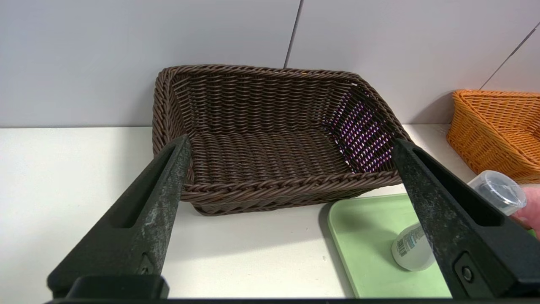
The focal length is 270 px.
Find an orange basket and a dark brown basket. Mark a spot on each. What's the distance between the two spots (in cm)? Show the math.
Orange basket: at (494, 133), depth ≈ 41.7 cm
Dark brown basket: at (291, 130), depth ≈ 44.3 cm
Gap in the image plane ≈ 31.3 cm
Depth gap = 44.3 − 41.7 = 2.6 cm
Straight-line distance = √(gap in the image plane² + depth gap²) = √(31.3² + 2.6²) = 31.4 cm
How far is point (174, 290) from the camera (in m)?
0.265
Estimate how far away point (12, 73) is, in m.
0.309
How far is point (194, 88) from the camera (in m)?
0.357
